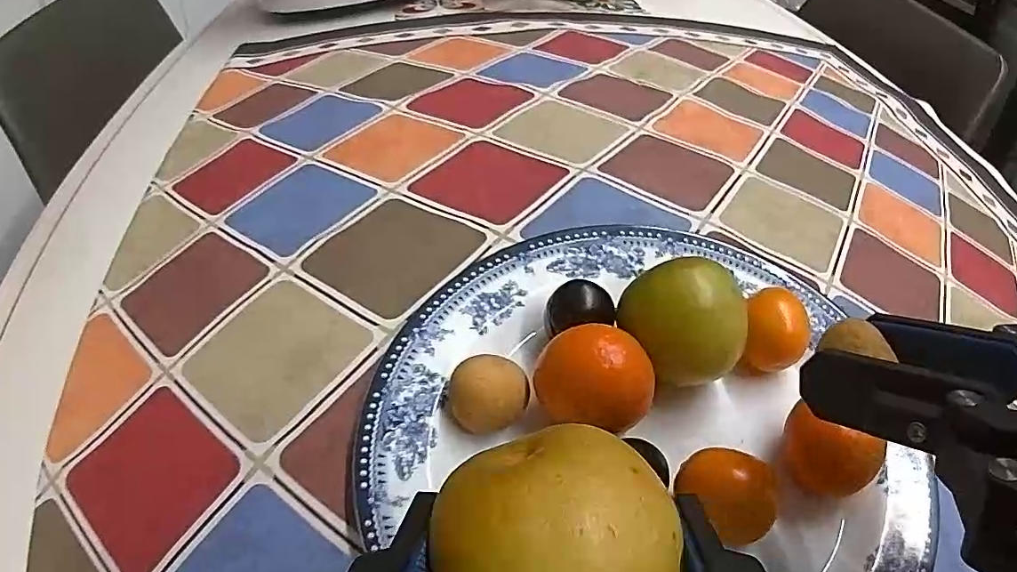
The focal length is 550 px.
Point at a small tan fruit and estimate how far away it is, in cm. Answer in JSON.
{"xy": [487, 392], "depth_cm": 17.9}
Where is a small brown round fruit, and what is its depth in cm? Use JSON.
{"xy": [856, 339], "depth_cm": 13.2}
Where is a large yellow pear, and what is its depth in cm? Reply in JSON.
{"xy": [558, 546], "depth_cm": 8.3}
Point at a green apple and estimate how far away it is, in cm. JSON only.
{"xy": [683, 319], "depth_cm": 17.9}
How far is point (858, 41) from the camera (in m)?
0.59
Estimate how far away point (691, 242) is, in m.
0.25
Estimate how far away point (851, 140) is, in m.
0.38
